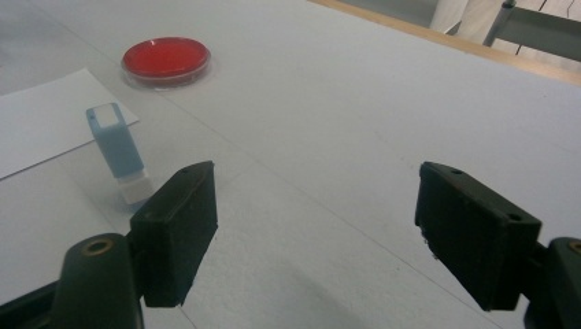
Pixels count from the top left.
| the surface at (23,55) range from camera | 0.30m |
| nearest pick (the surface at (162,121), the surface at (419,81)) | The surface at (162,121) |
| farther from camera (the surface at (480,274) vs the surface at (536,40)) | The surface at (536,40) |
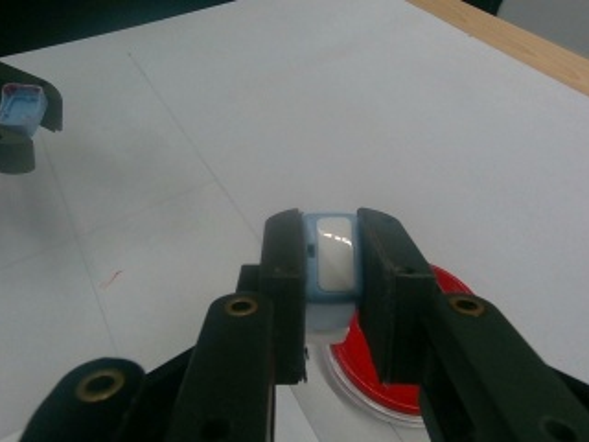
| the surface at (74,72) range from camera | 0.35m |
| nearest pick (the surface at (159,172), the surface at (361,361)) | The surface at (361,361) |
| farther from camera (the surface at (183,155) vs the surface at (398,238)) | The surface at (183,155) |
